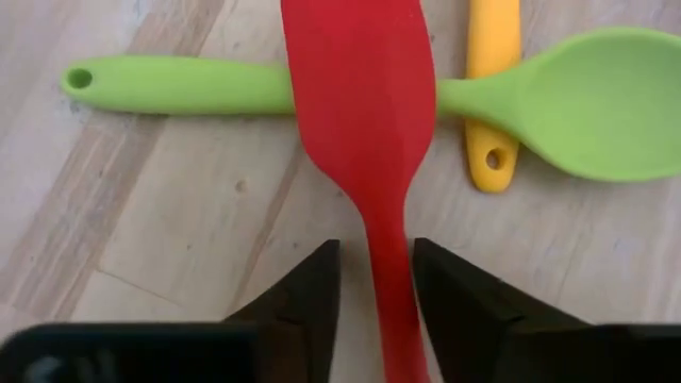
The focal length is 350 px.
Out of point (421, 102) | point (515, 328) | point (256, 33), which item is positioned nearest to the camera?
point (515, 328)

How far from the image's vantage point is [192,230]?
0.324 feet

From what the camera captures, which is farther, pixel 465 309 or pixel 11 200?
pixel 11 200

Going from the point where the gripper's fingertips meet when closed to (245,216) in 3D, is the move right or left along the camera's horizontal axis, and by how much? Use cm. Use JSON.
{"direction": "left", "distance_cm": 3.8}

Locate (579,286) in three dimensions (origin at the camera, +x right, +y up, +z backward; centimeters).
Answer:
(7.0, -2.8, -10.1)

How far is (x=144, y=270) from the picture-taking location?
0.098 metres

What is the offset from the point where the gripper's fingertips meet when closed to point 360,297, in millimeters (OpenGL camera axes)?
(-5, -11, 10)

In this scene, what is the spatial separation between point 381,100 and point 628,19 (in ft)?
0.295

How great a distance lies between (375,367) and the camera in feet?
0.322

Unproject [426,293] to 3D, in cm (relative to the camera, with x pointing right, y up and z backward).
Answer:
(2.2, -2.6, -9.1)

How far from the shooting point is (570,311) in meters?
0.100

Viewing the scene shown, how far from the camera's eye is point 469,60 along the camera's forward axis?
0.324ft

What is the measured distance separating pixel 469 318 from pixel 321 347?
30 mm

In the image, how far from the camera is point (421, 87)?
8.1 cm

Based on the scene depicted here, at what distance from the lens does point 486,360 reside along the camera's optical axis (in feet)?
0.205

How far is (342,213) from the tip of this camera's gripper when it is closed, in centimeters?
1.9

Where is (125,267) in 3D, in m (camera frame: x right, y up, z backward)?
(-0.062, -0.021, -0.098)

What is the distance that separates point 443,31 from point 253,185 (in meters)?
0.073

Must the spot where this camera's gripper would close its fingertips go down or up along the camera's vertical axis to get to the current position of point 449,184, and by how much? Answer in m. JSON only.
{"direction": "up", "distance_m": 0.021}

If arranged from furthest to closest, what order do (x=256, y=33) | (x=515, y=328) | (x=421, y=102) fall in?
(x=256, y=33), (x=421, y=102), (x=515, y=328)

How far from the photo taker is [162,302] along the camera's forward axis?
9.7 centimetres

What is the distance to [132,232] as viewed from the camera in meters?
0.098

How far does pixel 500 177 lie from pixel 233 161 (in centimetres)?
7.7

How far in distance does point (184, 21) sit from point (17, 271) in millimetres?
86

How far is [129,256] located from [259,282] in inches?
1.49

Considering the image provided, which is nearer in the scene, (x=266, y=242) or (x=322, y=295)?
(x=322, y=295)

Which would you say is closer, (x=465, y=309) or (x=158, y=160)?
(x=465, y=309)
